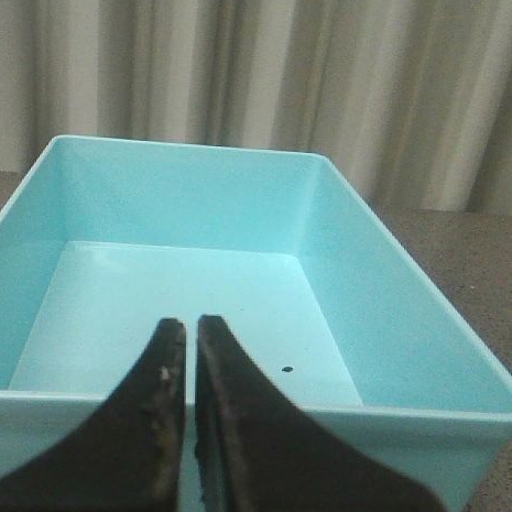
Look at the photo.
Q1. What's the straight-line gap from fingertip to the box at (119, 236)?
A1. 394mm

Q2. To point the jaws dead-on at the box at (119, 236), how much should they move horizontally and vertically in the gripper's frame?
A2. 60mm left; 112mm down

